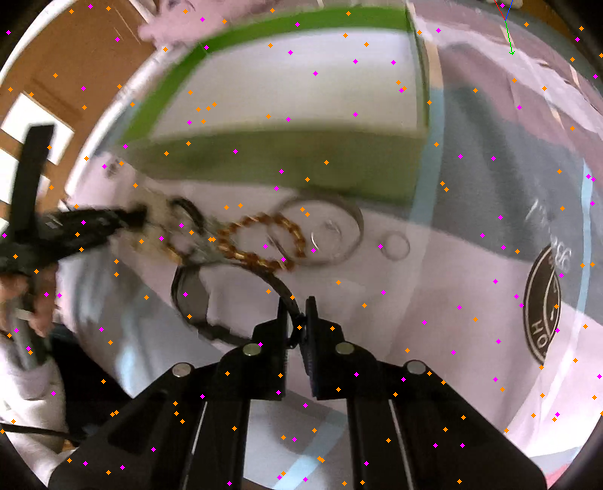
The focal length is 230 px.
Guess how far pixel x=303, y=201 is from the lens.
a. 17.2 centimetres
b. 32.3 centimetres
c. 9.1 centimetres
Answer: a
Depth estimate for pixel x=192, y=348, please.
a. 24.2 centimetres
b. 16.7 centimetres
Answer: b
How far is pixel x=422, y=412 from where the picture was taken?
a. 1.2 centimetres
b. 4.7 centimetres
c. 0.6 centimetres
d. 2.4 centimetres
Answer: b
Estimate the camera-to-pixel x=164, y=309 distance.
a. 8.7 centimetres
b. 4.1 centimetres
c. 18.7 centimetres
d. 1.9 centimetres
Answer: c
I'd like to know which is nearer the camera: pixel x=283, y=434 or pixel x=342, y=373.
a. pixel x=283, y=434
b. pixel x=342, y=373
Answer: b
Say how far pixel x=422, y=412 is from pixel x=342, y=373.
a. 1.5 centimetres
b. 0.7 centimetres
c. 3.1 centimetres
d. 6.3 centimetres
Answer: c
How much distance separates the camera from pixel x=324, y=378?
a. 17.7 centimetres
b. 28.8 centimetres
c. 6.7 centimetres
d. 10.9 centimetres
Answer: c
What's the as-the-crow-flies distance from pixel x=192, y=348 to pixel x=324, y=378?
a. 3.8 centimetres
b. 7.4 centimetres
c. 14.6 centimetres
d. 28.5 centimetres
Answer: c
